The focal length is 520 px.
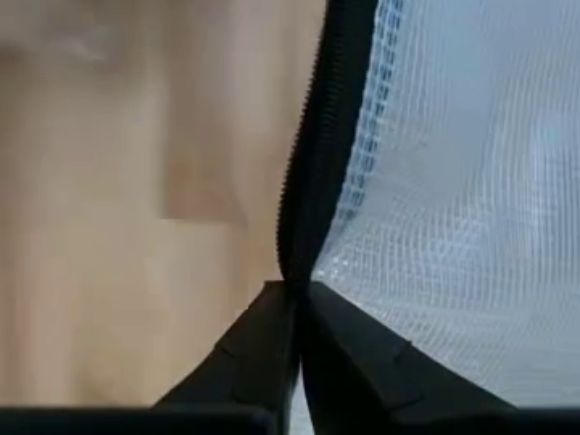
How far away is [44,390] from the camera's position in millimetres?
257

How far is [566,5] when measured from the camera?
22.1 centimetres

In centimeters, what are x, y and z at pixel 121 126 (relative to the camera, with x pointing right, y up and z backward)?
(-7.8, 4.2, -23.5)

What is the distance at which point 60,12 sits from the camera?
226 millimetres

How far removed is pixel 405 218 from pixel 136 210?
0.123 metres

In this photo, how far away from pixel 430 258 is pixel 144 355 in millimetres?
144

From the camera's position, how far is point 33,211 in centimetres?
24.1

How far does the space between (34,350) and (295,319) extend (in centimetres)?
21.7

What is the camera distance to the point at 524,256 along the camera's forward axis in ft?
0.768

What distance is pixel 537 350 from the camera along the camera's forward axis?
0.246 m

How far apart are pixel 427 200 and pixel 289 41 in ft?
0.301

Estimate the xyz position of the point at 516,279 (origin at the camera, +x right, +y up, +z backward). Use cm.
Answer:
(9.9, -2.7, -23.7)

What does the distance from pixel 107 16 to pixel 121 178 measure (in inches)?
2.84

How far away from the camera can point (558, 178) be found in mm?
228

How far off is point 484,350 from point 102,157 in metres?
0.197

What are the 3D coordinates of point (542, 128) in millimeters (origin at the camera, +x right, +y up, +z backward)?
(105, 37, -225)

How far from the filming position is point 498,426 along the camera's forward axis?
3.9 cm

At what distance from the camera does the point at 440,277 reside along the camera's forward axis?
0.236 meters
